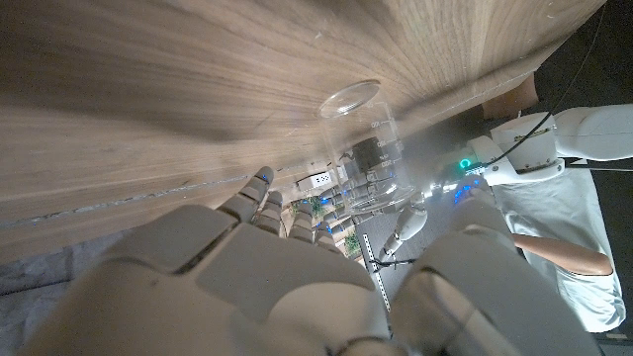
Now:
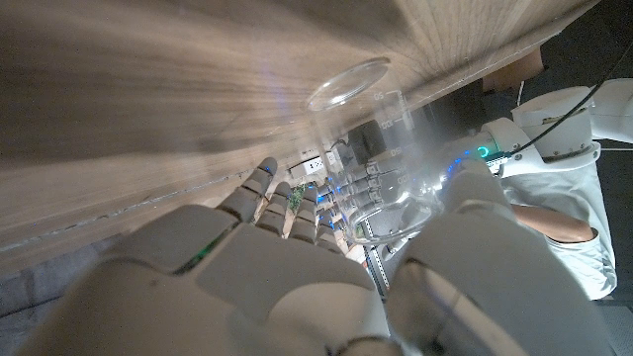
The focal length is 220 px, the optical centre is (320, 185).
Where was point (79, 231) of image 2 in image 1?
[126, 209]
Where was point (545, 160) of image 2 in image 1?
[518, 172]
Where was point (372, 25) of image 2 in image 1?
[362, 58]
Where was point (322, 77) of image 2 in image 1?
[331, 90]
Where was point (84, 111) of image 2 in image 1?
[198, 97]
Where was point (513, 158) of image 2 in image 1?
[491, 169]
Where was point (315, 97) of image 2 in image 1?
[325, 105]
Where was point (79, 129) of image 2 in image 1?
[189, 108]
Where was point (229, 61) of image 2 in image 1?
[277, 75]
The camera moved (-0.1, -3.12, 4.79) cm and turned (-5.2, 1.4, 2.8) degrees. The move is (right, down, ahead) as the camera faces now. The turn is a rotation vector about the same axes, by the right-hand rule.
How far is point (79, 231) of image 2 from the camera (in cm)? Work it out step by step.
Same point in image 1: (126, 209)
Lens distortion: small
Corrected for the turn = (126, 209) rotated by (5.2, -1.4, -2.8) degrees = (119, 199)
Disparity in x = 119 - 79 = 40 px
Pixels from centre = 119 - 320 = -201 px
Depth = (focal length · move right - pixels from centre · move ahead) / disparity = (220 · (-0.1) - (-201) · 4.79) / 40 = (-22 - (-962.79)) / 40 = 940.79 / 40 = 23.5 cm
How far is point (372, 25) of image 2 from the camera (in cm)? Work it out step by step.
Same point in image 1: (362, 58)
Lens distortion: small, but non-square pixels can throw off triangulation
Estimated depth ≈ 9.0 cm
